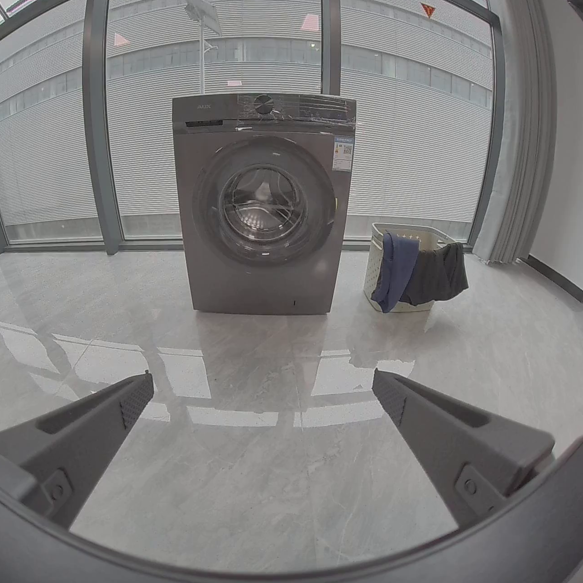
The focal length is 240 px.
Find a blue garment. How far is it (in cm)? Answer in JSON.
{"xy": [399, 250], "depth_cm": 80.1}
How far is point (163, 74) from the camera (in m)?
1.178
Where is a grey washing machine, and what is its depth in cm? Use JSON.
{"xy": [263, 165], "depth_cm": 72.6}
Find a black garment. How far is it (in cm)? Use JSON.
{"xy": [437, 274], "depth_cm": 82.5}
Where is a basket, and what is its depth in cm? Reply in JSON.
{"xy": [428, 237], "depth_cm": 103.8}
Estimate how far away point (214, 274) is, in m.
0.905
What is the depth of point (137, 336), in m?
0.851
